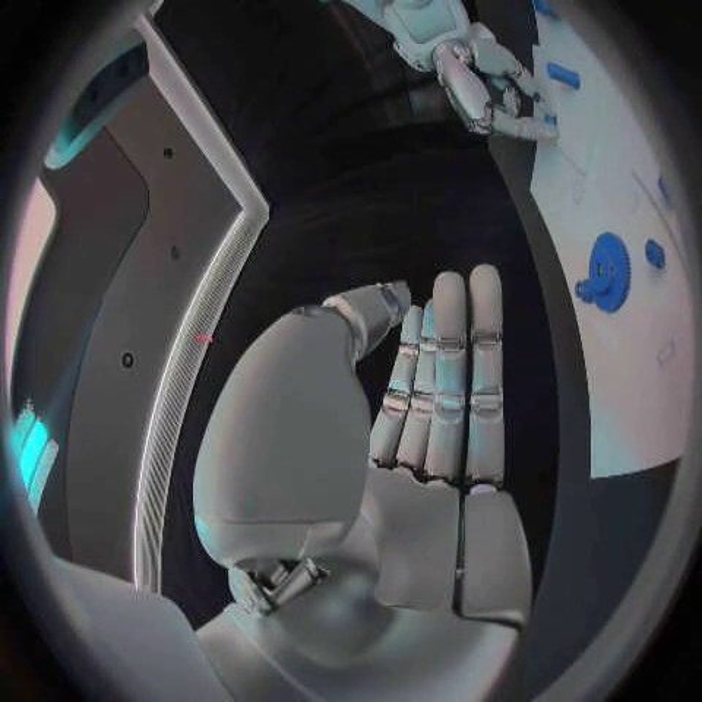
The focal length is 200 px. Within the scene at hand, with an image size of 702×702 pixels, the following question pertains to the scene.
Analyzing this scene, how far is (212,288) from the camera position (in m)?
1.40

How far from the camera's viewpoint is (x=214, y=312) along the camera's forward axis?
141.2 centimetres
